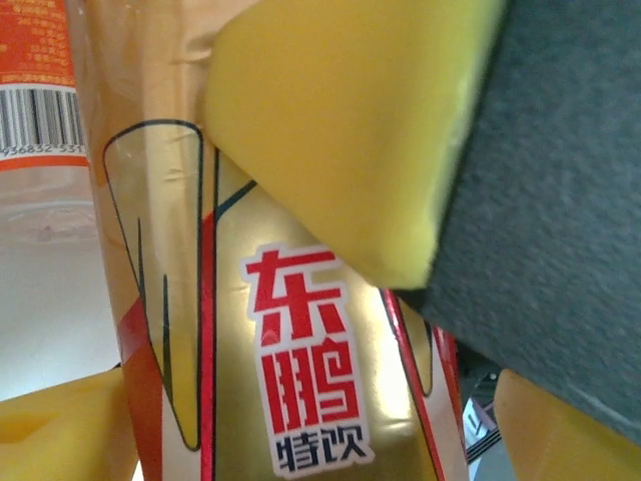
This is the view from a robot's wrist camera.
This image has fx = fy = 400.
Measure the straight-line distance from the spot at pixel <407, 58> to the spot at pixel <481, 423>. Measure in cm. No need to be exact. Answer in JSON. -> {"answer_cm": 38}
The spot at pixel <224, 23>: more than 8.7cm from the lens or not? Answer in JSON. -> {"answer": false}
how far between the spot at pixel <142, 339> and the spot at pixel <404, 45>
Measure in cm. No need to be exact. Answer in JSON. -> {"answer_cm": 6}
